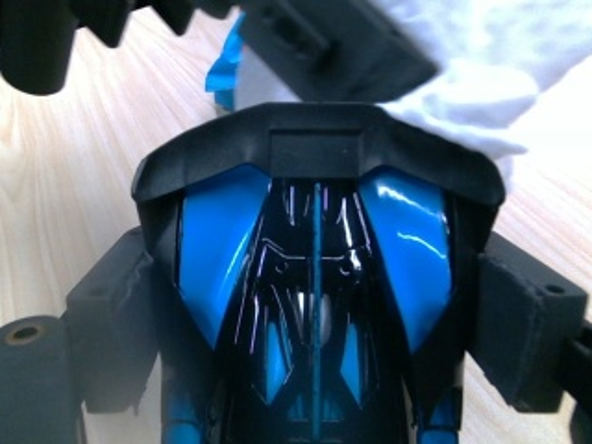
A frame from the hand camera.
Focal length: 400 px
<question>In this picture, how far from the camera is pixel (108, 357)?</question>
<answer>Around 6.3 cm.</answer>
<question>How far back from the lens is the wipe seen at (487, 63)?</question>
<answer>Around 8.2 cm.</answer>
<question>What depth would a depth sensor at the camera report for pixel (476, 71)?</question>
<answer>Around 8.1 cm.</answer>
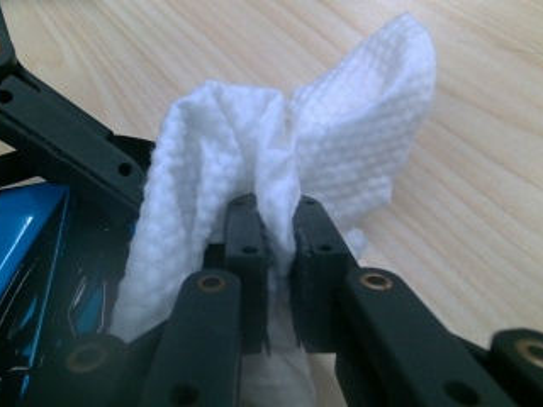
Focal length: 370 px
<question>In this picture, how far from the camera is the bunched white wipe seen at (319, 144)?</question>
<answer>Around 9.1 cm.</answer>
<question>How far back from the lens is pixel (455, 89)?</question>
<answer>Around 14.8 cm.</answer>
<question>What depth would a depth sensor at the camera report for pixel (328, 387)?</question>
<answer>Around 9.7 cm.</answer>
